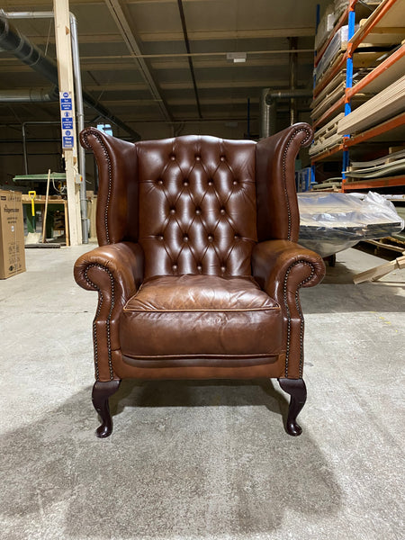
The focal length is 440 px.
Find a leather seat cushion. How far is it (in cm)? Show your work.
Location: (201, 319)
Endpoints: (121, 319), (282, 319)
Size in pixels = 282 - 121 = 161 px
Physical size ≈ 51.5 cm
Depth = focal length · physical size / size in pixels = 440 · 51.5 / 161 = 140.7 cm
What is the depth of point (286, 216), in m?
1.65
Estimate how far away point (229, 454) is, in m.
1.41
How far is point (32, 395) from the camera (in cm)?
163.9
